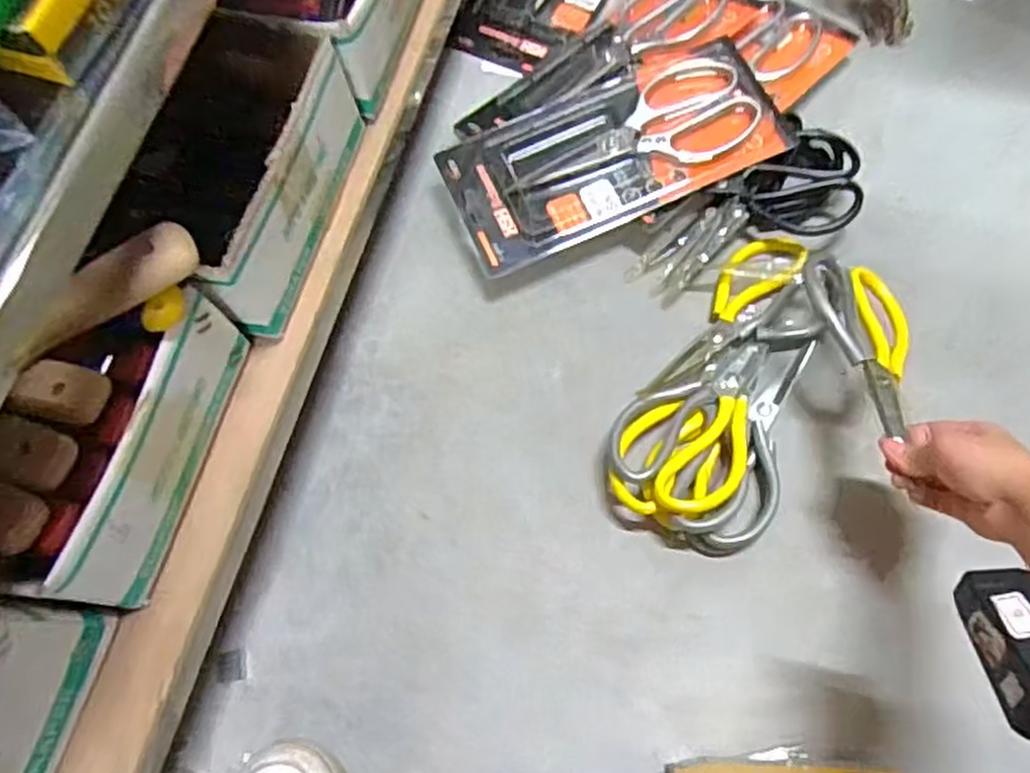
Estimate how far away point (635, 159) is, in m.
0.63
